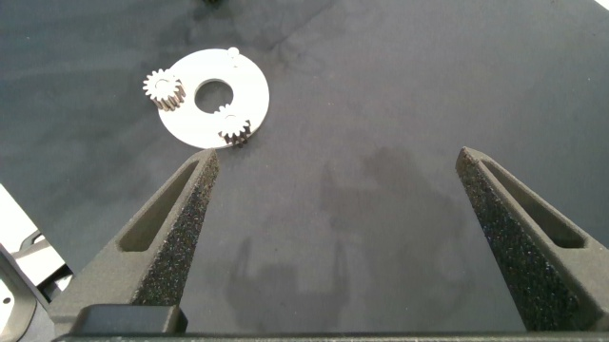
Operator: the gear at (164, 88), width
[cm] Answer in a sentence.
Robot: It measures about 4.7 centimeters.
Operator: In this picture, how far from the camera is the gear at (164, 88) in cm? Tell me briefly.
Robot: About 36.9 centimeters from the camera.
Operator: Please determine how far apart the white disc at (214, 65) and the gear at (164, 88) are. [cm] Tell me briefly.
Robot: About 7.1 centimeters.
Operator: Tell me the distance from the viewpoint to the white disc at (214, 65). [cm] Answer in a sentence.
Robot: I'd estimate 39.8 centimeters.
